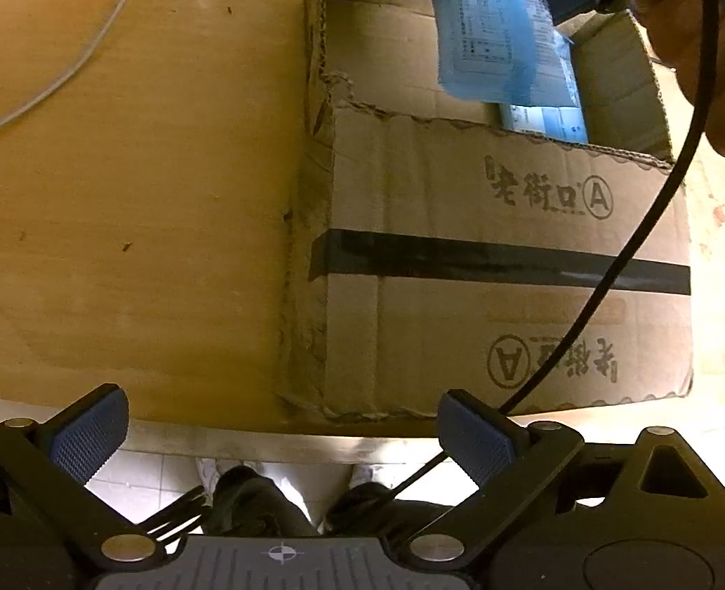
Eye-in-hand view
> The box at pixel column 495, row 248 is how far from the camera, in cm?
Maybe 22.7 cm.
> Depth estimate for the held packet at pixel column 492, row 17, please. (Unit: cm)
The held packet at pixel column 492, row 17 sits about 21.1 cm away.
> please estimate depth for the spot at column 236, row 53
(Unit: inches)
Around 11.5 in.
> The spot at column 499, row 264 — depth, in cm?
Somewhere near 22.7 cm.
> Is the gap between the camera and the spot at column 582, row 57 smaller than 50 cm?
yes
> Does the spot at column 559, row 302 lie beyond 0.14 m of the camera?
yes
